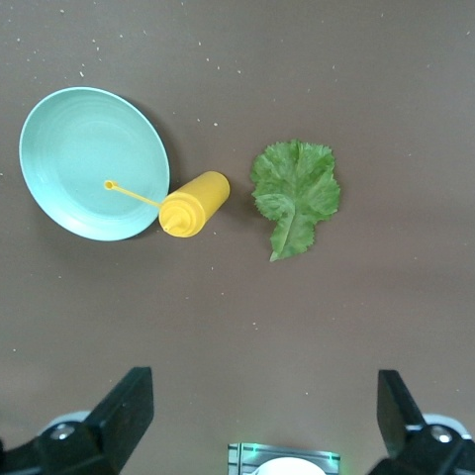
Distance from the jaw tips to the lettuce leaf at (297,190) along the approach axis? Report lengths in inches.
approx. 14.0 inches
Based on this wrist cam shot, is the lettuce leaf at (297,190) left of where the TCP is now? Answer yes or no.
no
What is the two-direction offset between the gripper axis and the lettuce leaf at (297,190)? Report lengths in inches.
right: 0.7 inches, then up: 3.3 inches
